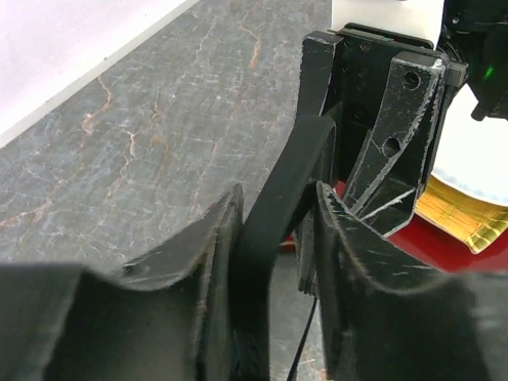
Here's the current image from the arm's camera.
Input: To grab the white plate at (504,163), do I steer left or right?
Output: Right
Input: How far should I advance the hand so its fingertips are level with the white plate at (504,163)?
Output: 18.8 centimeters
